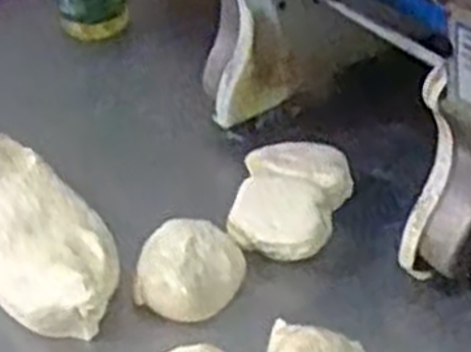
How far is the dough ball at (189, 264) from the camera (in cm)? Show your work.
Edge pixels: (135, 270), (246, 270)
Physical size ≈ 8.1 cm
Apparent size = 246 - 135 = 111 px
Focal length ≈ 1030 px
Distance from the camera = focal length · physical size / apparent size = 1030 · 8.1 / 111 = 75.2 cm
